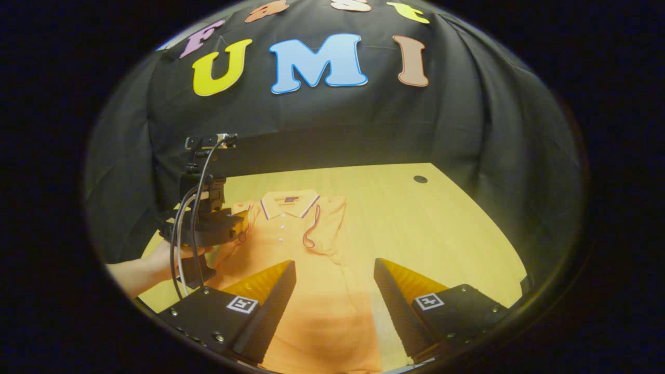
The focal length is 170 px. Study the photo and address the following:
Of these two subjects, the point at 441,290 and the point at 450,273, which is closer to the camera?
the point at 441,290

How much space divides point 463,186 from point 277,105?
0.96 m

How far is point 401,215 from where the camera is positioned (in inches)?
15.88

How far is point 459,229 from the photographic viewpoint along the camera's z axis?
1.092 feet

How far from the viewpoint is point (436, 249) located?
29.8cm

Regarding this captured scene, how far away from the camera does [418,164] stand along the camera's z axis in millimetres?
658

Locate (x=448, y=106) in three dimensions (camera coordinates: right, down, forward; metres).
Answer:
(0.507, -0.422, 0.503)

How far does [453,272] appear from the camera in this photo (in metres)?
0.24

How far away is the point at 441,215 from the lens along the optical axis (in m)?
0.39

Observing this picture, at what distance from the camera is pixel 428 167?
0.63 meters

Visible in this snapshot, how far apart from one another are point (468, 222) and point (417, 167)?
1.180ft

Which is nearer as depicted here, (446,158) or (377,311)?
(377,311)

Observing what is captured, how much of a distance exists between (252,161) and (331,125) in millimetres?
365

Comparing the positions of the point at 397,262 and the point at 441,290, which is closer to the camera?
the point at 441,290

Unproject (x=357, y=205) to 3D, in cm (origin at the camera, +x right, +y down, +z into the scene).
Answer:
(6.6, 4.5, 44.8)

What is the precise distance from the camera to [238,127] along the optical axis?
54.3 centimetres

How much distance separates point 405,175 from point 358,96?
38.2 cm
